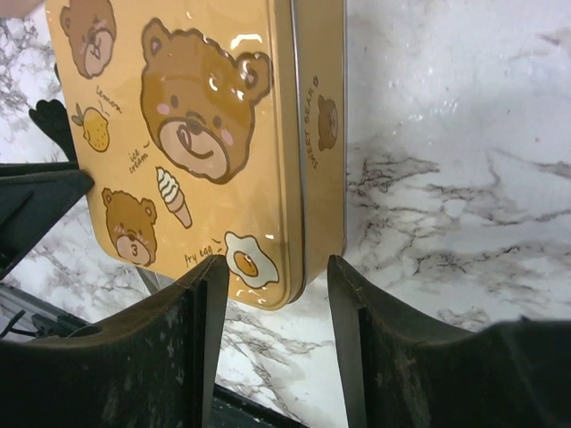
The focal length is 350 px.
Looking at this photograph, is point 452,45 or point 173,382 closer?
point 173,382

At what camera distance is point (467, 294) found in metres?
0.180

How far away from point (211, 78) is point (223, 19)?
0.025 meters

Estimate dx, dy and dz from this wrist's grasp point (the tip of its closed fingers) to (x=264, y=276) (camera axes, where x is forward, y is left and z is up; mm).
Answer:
(23, 6, -10)

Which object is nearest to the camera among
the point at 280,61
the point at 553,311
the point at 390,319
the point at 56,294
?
the point at 390,319

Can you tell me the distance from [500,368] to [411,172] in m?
0.159

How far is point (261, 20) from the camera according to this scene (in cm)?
13.5

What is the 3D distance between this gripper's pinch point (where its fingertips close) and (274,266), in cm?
1.8

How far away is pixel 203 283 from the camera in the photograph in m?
0.108

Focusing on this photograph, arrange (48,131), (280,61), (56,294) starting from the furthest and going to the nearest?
(56,294) → (48,131) → (280,61)

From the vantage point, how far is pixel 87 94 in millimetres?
218

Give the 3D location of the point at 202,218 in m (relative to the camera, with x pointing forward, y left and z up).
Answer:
(0.190, 0.046, -0.001)

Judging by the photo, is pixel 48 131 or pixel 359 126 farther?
pixel 48 131

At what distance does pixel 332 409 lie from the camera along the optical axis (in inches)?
10.19

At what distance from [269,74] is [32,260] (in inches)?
22.86

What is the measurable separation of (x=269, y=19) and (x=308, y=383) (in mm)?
244

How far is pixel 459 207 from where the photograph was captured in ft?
0.560

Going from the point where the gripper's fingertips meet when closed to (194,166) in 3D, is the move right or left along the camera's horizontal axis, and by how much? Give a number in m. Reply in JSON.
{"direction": "left", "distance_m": 0.043}

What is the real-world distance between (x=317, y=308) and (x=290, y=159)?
126 millimetres

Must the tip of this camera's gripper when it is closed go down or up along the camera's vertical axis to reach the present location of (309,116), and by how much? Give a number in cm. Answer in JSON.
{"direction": "up", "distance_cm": 6.4}

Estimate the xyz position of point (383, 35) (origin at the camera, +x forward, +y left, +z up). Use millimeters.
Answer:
(168, -46, 88)

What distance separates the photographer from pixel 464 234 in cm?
17.3

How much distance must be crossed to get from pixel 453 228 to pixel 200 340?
13.4 centimetres

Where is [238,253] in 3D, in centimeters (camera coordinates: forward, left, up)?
(17.9, 2.5, -1.9)

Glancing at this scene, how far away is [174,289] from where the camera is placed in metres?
0.101

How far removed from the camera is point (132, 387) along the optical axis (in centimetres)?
6.2

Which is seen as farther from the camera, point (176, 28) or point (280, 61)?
point (176, 28)
